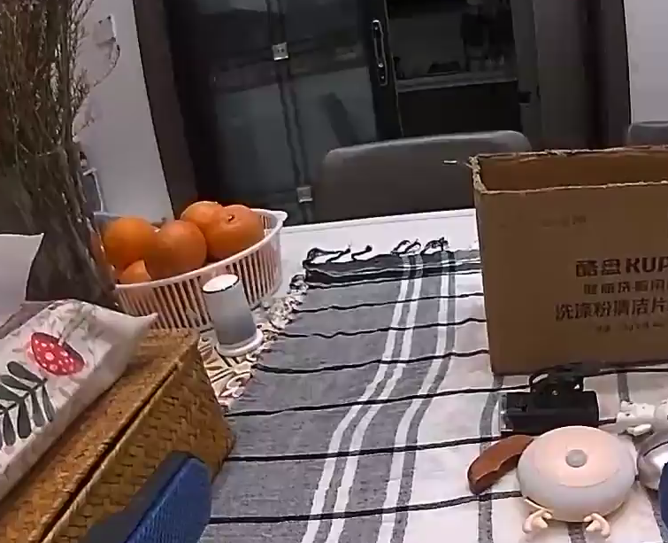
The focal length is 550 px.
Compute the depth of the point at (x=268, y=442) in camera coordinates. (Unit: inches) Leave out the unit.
15.7
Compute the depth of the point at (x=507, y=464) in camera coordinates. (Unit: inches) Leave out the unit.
12.3
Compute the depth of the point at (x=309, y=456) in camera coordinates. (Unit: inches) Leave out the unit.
14.7
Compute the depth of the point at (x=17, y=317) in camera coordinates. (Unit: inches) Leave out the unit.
11.9
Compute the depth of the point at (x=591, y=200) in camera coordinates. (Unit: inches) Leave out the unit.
13.3
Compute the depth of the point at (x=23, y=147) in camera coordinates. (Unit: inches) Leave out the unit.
16.6
